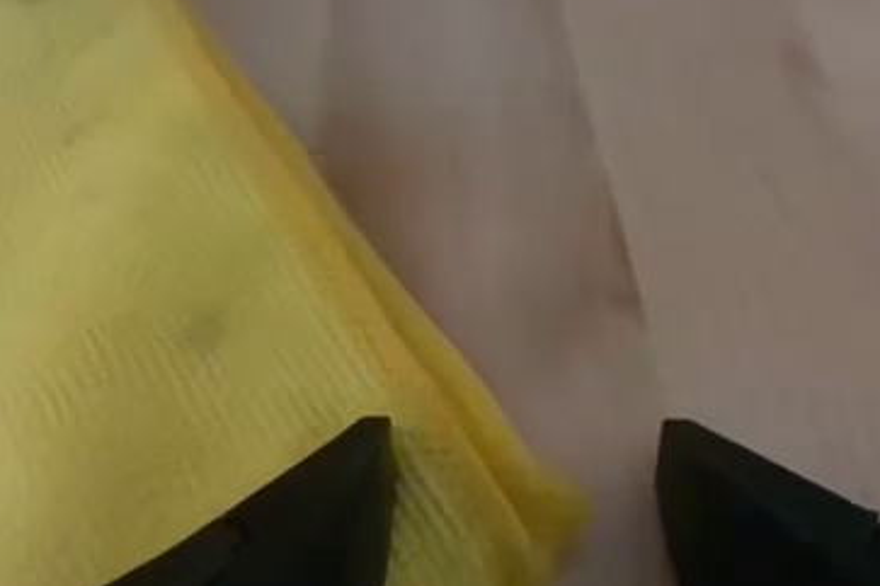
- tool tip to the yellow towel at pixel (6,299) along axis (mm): 17
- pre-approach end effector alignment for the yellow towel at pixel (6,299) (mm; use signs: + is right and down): [-81, -19]
